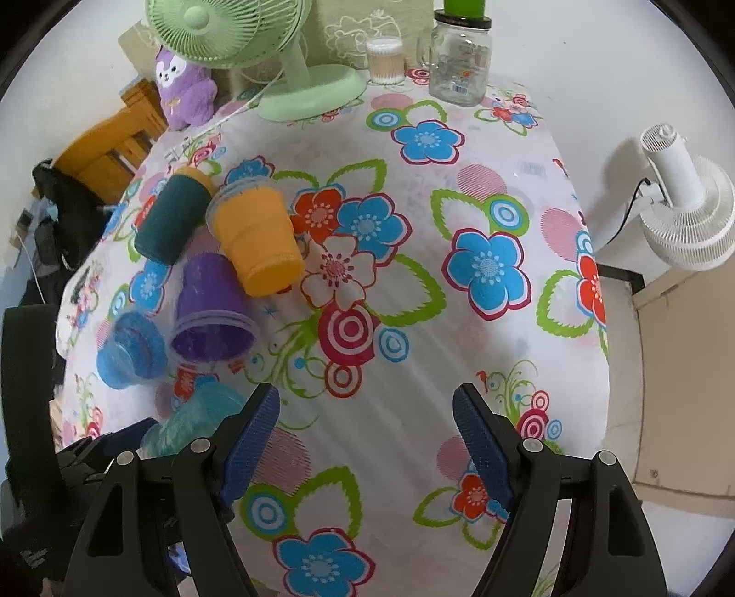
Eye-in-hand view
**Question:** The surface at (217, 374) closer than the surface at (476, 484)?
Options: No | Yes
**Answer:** No

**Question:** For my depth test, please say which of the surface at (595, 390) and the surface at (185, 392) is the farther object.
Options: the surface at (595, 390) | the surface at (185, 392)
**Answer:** the surface at (185, 392)

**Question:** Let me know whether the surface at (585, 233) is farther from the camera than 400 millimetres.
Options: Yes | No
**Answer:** No

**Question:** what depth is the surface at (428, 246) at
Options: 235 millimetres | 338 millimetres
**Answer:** 235 millimetres

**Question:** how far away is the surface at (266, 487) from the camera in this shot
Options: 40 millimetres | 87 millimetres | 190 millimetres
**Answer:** 190 millimetres

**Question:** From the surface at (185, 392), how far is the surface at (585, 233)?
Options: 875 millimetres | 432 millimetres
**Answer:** 432 millimetres

